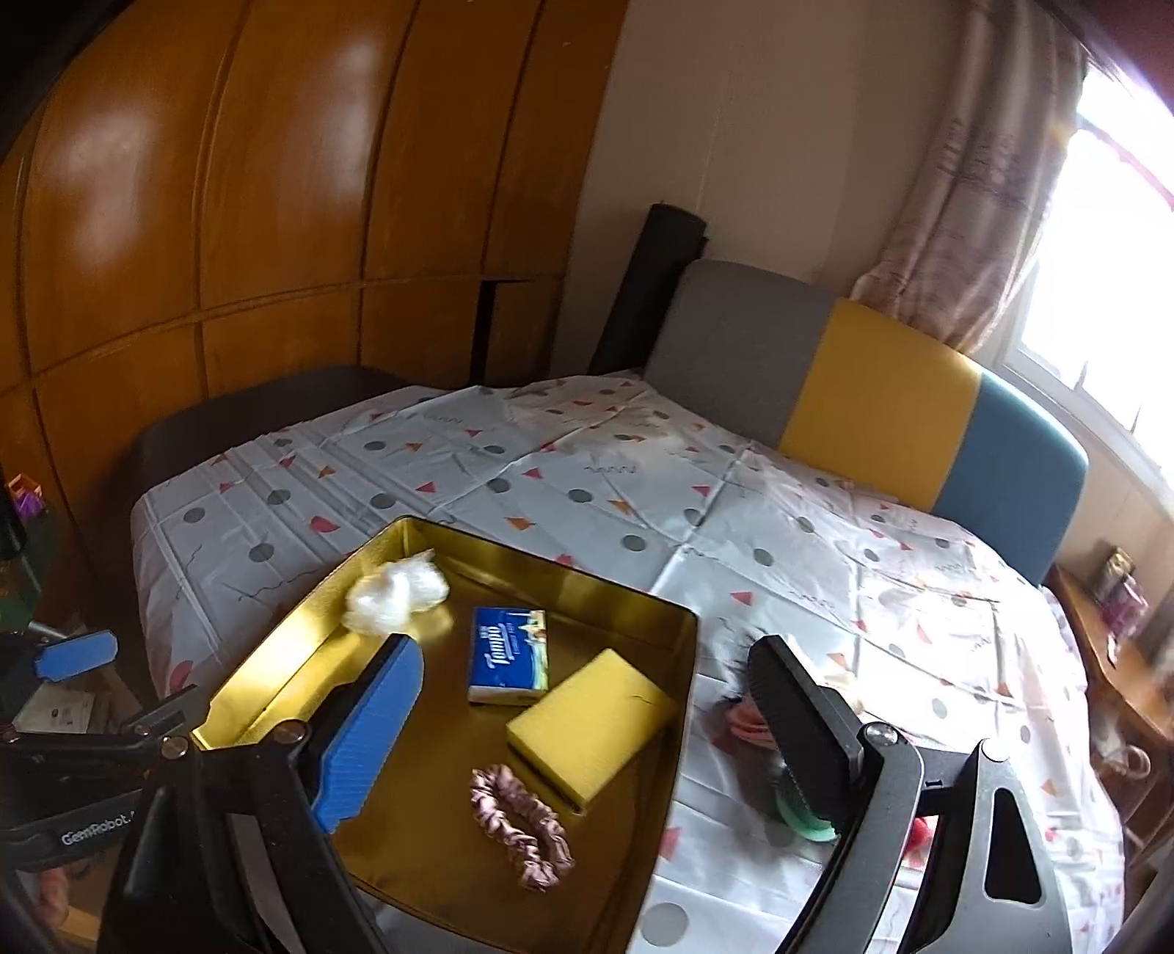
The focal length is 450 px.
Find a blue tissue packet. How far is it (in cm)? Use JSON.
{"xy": [507, 674], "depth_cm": 29.0}
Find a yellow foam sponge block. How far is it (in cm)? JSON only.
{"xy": [601, 713], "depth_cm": 27.6}
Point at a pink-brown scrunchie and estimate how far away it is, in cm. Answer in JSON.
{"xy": [495, 787], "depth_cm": 23.5}
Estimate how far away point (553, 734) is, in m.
0.26
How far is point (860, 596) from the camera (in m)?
0.51
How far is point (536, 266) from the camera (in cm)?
126.6
